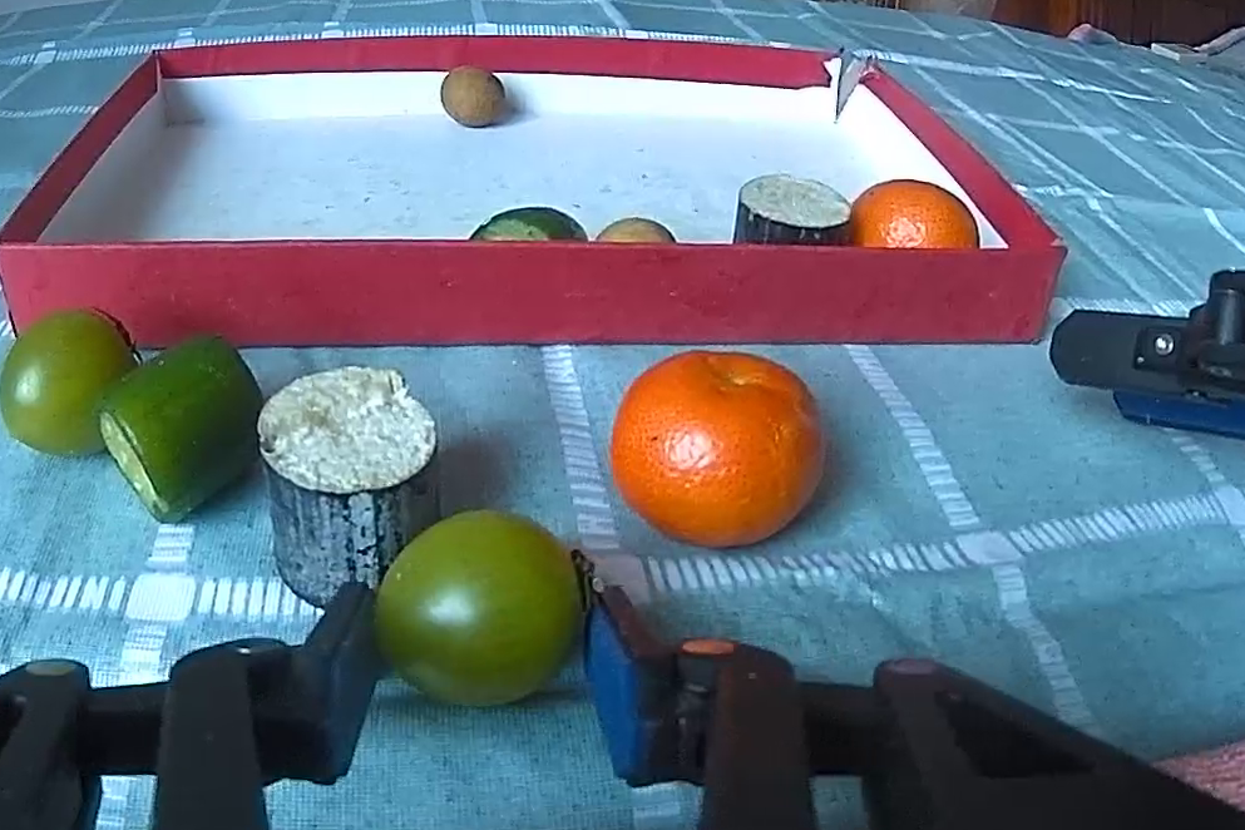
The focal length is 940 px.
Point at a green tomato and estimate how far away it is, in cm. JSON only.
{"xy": [482, 599], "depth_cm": 13.2}
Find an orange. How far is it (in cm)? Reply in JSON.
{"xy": [717, 446], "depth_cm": 17.7}
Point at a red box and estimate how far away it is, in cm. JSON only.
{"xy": [251, 192], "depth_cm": 32.4}
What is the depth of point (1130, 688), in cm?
15.1
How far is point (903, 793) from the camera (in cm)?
7.4
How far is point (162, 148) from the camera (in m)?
0.358
